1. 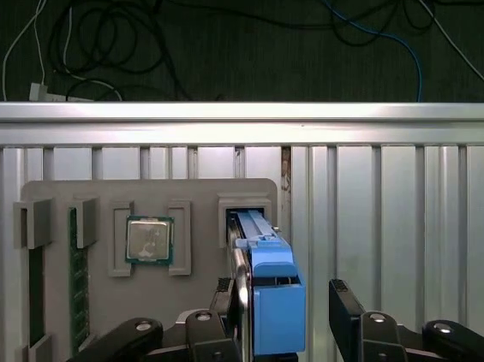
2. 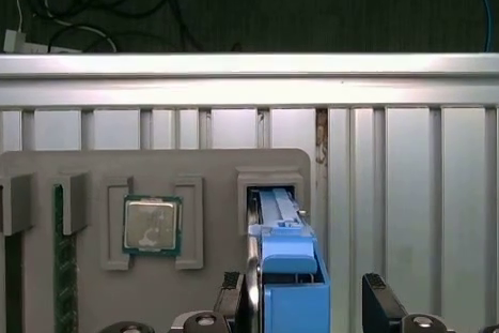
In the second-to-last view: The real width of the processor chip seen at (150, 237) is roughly 1.4 inches.
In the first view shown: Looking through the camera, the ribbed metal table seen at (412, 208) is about 11.8 inches away.
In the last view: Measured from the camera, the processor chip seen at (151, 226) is 10.5 inches away.
